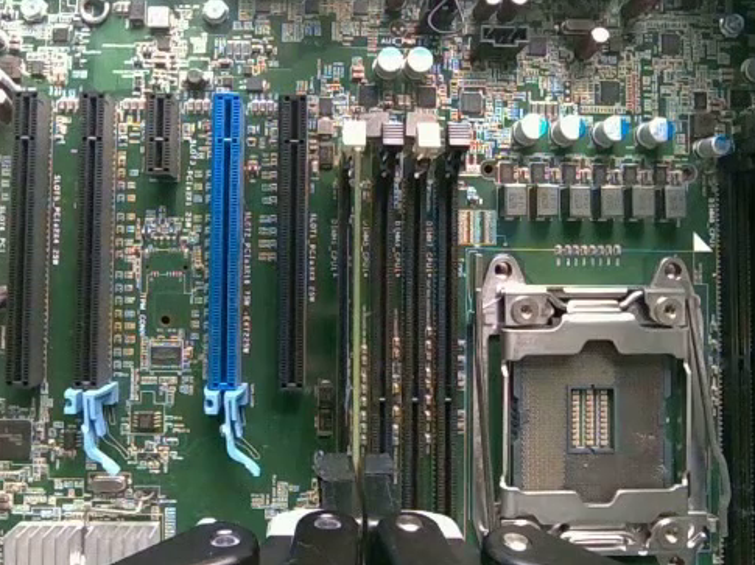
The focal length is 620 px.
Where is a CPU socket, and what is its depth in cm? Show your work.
Pixel: (592, 405)
Endpoints: (474, 417), (704, 417)
Apparent size = 704 - 474 = 230 px
True size ≈ 7.6 cm
Depth = focal length × true size / apparent size = 620 × 7.6 / 230 = 20.5 cm
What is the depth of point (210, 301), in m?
0.189
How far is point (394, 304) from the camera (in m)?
0.196
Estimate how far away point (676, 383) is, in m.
0.197
